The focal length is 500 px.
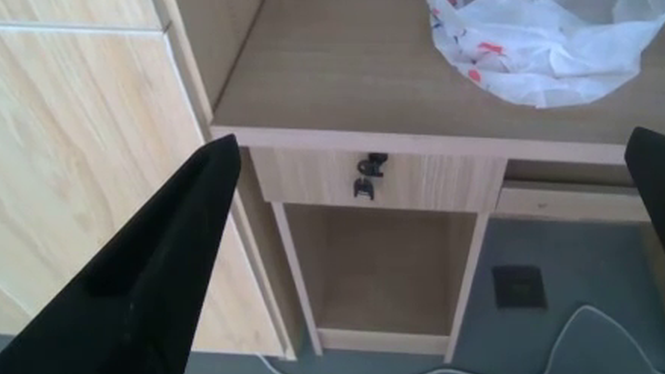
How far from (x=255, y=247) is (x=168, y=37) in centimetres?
33.2

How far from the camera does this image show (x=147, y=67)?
0.476m

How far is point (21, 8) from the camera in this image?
447 mm

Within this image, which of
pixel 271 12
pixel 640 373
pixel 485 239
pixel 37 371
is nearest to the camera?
pixel 37 371

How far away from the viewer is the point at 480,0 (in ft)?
1.610

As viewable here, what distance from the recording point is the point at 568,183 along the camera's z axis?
0.550m

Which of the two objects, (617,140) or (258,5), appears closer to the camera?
(617,140)

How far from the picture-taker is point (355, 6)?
25.15 inches

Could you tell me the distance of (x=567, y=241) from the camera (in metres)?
1.122

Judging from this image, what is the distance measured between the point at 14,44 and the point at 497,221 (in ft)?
3.295

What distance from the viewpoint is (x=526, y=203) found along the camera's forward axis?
568 mm

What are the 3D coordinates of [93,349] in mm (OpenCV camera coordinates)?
(-34, 23, 76)

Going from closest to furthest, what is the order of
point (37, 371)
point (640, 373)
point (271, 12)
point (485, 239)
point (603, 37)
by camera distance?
point (37, 371) < point (603, 37) < point (271, 12) < point (640, 373) < point (485, 239)

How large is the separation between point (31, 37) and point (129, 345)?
48.2 centimetres

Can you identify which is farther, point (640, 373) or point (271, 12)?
point (640, 373)

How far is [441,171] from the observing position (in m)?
0.541

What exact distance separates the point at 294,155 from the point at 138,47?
183mm

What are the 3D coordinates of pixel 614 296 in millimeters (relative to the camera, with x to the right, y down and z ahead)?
(623, 243, 1041)

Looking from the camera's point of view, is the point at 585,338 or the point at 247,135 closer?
the point at 247,135

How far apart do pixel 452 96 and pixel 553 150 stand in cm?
12.0

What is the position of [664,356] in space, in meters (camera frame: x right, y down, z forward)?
(0.684, 0.351, 0.963)

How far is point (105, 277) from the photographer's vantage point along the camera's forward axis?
89mm

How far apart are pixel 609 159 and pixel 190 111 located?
0.426 metres
